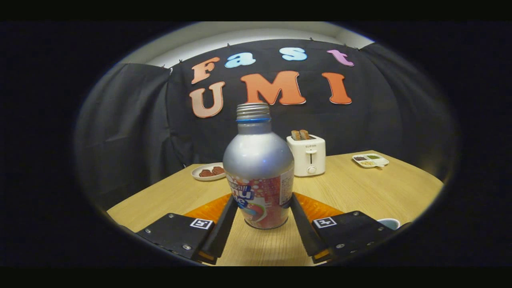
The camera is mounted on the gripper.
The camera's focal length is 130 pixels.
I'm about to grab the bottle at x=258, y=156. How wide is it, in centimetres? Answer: 6.1 cm
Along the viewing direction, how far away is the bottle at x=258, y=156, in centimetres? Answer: 10.0 cm
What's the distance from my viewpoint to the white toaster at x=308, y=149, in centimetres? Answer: 41.3 cm
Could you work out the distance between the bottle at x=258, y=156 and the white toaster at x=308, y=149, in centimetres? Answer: 35.4 cm
